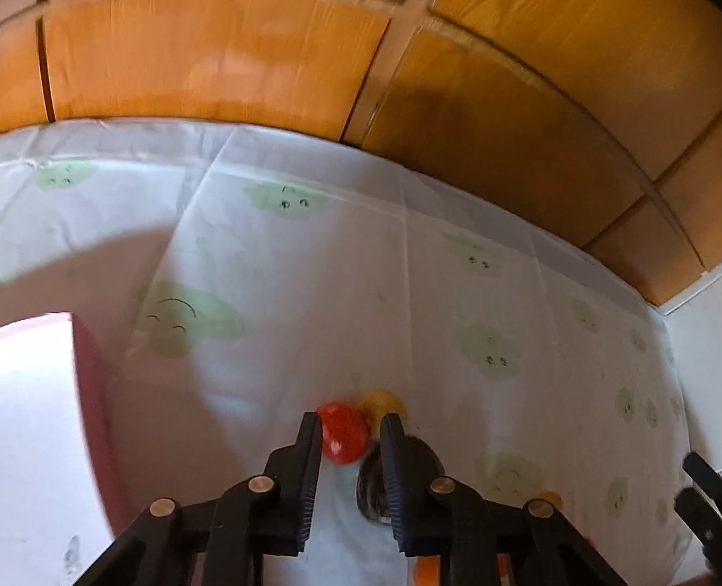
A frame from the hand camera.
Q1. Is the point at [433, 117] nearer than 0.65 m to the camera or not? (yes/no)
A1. yes

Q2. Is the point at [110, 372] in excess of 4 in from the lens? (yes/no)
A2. yes

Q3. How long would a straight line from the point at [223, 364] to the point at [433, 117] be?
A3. about 289 mm

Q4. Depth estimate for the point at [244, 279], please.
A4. about 186 mm

